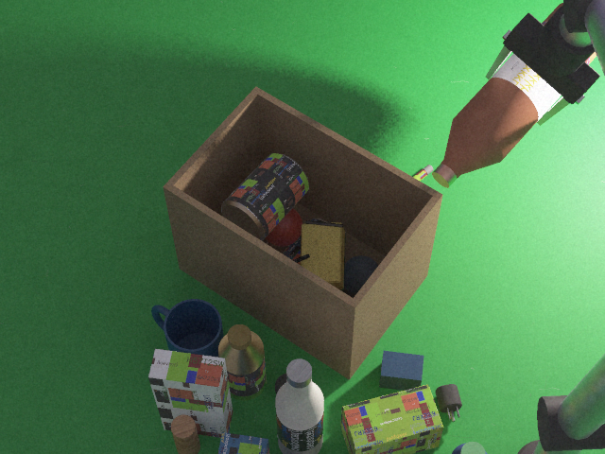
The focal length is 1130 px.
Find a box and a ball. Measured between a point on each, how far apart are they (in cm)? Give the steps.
Box: pixel (392, 423), depth ≈ 145.0 cm
Ball: pixel (358, 272), depth ≈ 158.0 cm
Difference across the image ≈ 19.1 cm
Depth difference = 158.0 − 145.0 = 13.0 cm
Straight-line distance = √(difference across the image² + depth difference²) = √(19.1² + 13.0²) = 23.1 cm
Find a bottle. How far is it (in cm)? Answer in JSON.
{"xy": [244, 362], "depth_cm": 145.2}
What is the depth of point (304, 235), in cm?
156.1
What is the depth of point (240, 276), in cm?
152.5
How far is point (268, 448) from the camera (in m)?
1.467
